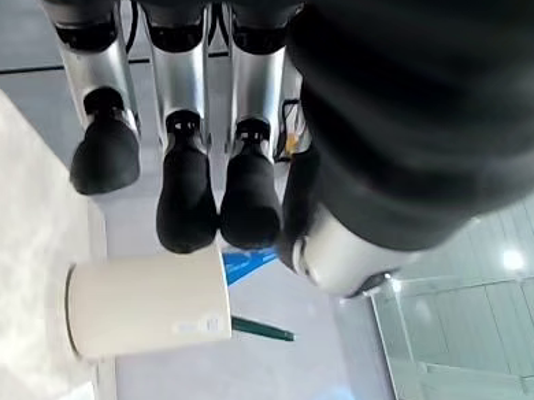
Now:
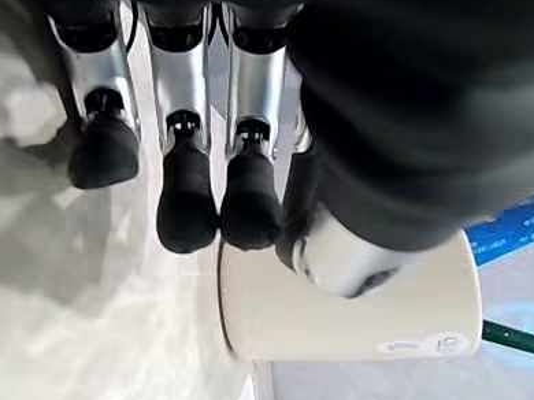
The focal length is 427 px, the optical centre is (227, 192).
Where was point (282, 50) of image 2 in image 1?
on the gripper
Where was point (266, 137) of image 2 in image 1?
on the gripper
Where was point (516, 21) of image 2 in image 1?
on the gripper
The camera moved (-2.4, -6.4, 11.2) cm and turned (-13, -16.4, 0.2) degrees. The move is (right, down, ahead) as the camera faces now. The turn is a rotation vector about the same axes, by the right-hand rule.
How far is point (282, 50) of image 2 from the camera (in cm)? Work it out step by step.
In image 1: it moves with the camera, so can't triangulate
Depth by eye ≈ 12.4 cm
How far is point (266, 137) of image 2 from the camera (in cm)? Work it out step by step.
In image 1: it moves with the camera, so can't triangulate
Depth by eye ≈ 14.5 cm
